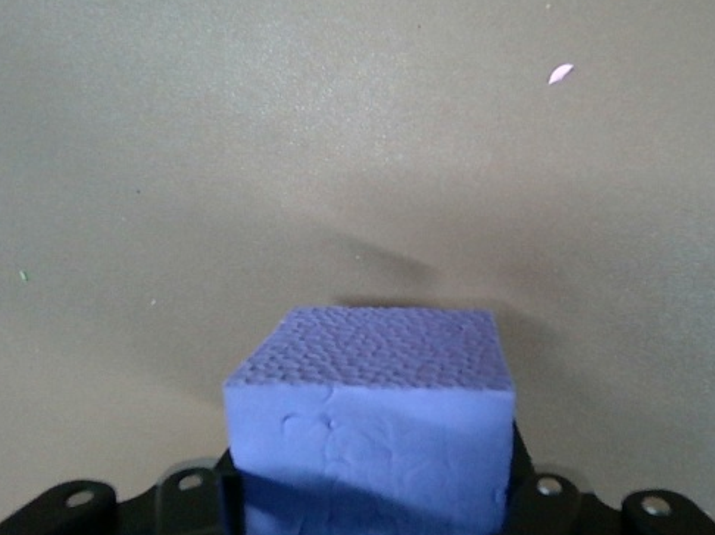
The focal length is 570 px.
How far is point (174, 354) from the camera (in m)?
0.21
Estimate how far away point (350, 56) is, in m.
0.19
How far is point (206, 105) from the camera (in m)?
0.20
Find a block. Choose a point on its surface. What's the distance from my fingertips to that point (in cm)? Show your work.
Where the fingertips would meet: pixel (385, 449), depth ~ 16.4 cm
Block: pixel (372, 415), depth ~ 11.3 cm
Forward = object depth - fingertip depth = 11.3 - 16.4 = -5.1 cm
Right of the fingertips ~ 0.1 cm
Down from the fingertips ~ -2.6 cm
Distance = sqrt(forward**2 + right**2 + down**2) = sqrt((-5.1)**2 + 0.1**2 + (-2.6)**2) = 5.7 cm
